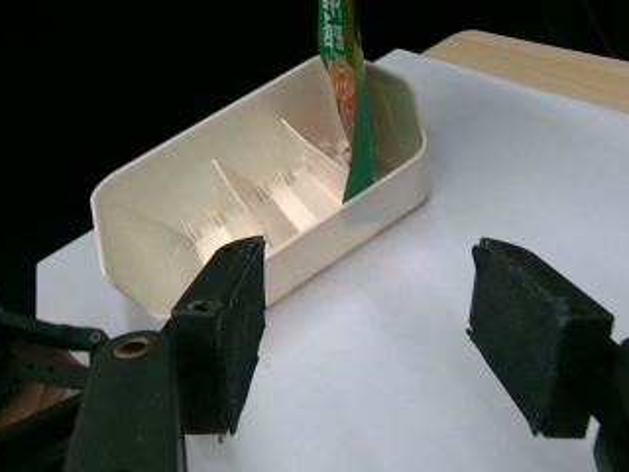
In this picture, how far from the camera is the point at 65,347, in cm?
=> 22.9
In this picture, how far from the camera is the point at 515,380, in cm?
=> 8.1
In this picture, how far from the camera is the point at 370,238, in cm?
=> 32.7
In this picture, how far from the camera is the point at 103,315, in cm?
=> 38.2
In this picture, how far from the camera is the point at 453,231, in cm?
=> 30.4
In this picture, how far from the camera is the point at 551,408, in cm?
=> 7.1
